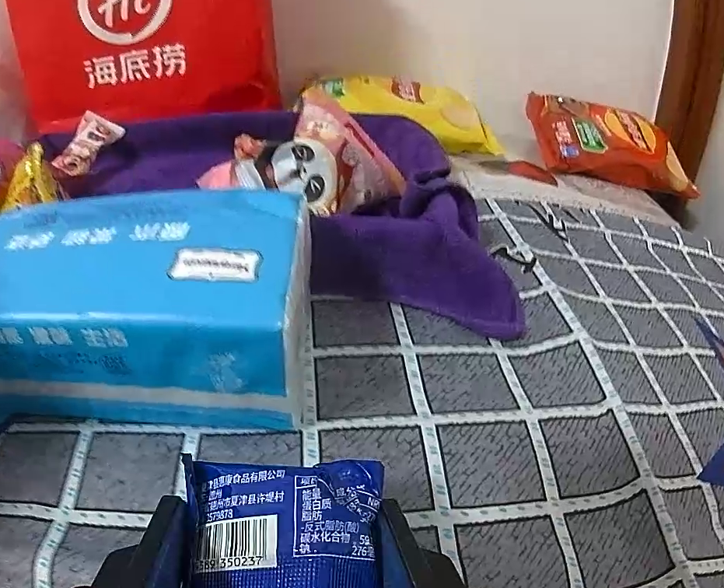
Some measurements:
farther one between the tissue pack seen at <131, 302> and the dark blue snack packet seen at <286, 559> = the tissue pack
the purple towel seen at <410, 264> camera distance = 0.22m
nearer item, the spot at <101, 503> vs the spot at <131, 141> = the spot at <101, 503>
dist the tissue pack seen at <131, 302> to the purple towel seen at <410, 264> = 0.13m
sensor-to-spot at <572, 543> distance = 0.13m
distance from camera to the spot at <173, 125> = 0.37m
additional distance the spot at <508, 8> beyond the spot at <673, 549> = 0.31m
